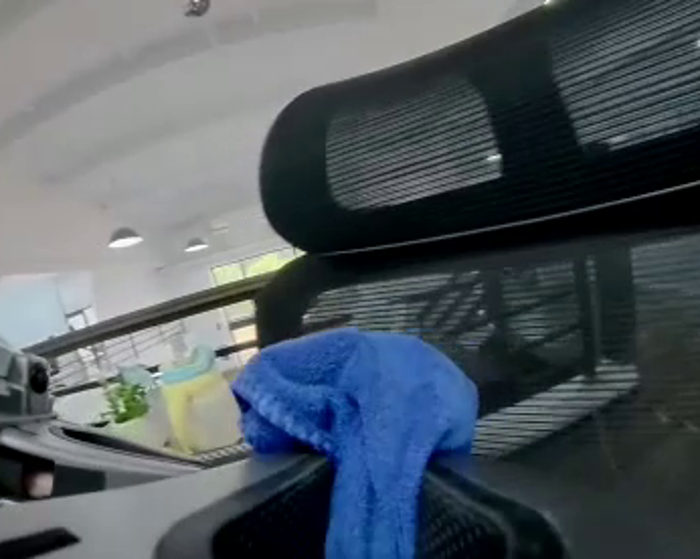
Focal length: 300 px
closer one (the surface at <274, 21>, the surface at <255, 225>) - the surface at <274, 21>
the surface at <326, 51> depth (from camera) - 11 feet
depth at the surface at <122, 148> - 13 feet
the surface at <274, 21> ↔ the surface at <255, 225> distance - 15 feet
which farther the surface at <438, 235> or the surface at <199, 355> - the surface at <199, 355>
